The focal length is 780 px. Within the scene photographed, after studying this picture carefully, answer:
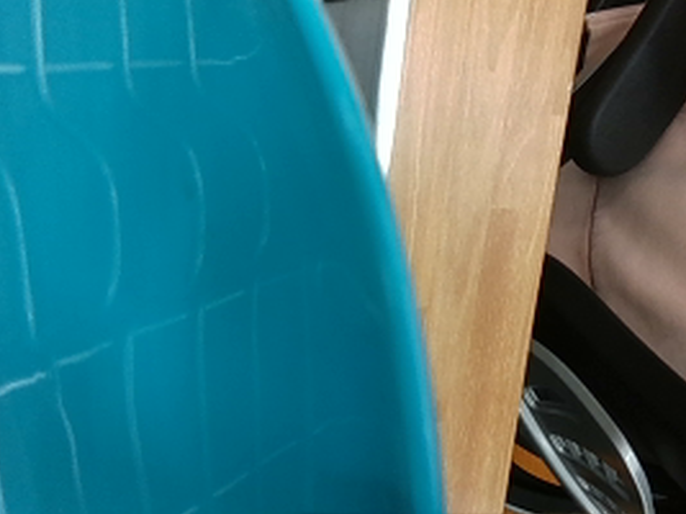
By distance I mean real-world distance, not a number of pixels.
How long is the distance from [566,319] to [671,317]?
68mm

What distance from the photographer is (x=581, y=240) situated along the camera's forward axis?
0.592 meters

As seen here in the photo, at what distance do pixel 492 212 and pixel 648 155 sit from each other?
272mm

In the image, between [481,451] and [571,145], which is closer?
[481,451]

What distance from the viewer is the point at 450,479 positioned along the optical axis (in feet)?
1.212

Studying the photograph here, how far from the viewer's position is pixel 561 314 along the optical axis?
0.547 metres

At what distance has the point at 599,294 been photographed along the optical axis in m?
0.574

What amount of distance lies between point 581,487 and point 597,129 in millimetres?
283

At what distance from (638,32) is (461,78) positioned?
0.850 ft

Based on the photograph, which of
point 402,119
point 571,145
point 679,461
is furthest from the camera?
point 571,145

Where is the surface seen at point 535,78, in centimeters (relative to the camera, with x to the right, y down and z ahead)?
(8.5, -7.9, 34.4)

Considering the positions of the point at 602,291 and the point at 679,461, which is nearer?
the point at 679,461

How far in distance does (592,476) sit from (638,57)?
0.991 feet

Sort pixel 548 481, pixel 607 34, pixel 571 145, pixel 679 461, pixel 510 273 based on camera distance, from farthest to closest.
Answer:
pixel 548 481 > pixel 607 34 > pixel 571 145 > pixel 679 461 > pixel 510 273

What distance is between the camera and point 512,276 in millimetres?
361

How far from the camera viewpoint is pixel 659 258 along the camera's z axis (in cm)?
52.6

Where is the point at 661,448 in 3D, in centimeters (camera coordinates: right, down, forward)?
(19.2, 11.6, 47.3)

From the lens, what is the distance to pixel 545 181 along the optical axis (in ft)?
1.180

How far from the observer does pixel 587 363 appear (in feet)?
1.728

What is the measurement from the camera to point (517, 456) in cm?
86.1

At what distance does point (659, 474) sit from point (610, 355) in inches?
3.03

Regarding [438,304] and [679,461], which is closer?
[438,304]

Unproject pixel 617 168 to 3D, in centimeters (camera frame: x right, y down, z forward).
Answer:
(18.6, -6.0, 52.8)
